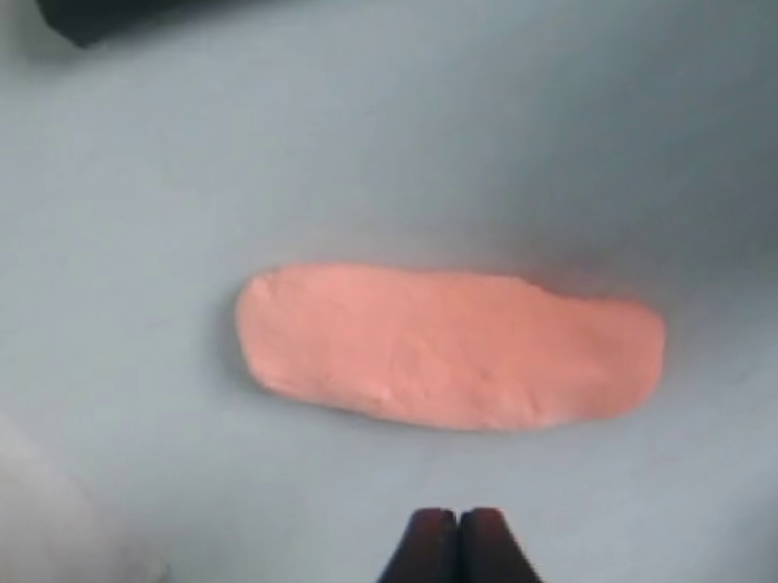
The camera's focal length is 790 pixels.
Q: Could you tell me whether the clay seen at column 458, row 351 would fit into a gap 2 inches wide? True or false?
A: true
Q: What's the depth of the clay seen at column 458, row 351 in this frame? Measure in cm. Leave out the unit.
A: 15.1
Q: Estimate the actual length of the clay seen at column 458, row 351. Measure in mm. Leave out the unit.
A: 83
